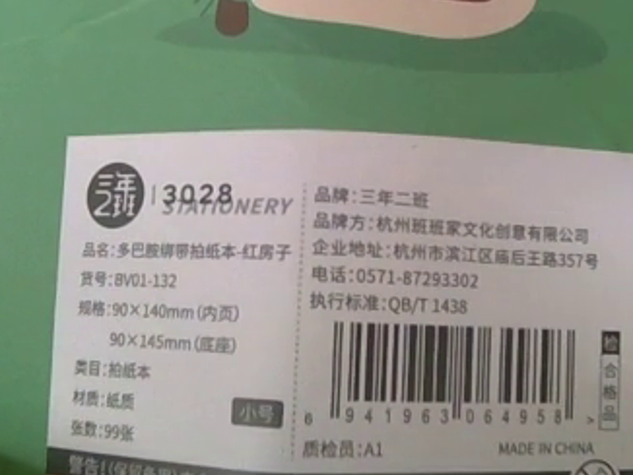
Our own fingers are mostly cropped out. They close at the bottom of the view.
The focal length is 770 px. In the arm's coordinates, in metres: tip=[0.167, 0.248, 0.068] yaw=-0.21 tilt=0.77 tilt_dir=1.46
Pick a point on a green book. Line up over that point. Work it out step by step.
Green book: pixel (352, 336)
Spot straight below the gripper: (340, 457)
Error right in the picture ≈ 0.005 m
Error up in the picture ≈ 0.012 m
Picture right, in the arm's axes = (cos(yaw), sin(yaw)) = (cos(-0.21), sin(-0.21)) = (0.978, -0.208)
Picture up, in the arm's axes = (-sin(yaw), cos(yaw)) = (0.208, 0.978)
Move = error right × picture right + error up × picture up = 0.005 × (0.978, -0.208) + 0.012 × (0.208, 0.978) = (0.007, 0.011) m
Goal = tip + move = (0.167, 0.248) + (0.007, 0.011) = (0.174, 0.259) m
Distance to move = √(0.007² + 0.011²) = 0.013 m
Lined up before the move (within 0.02 m)? 0.013 < 0.02, so yes
